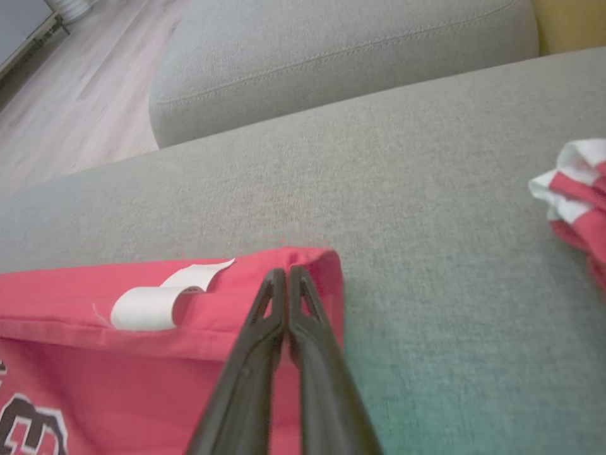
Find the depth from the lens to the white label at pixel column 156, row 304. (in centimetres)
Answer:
10.7
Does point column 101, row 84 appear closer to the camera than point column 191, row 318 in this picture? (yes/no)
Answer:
no
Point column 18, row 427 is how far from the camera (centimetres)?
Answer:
15.4
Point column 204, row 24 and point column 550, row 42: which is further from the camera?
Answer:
point column 204, row 24
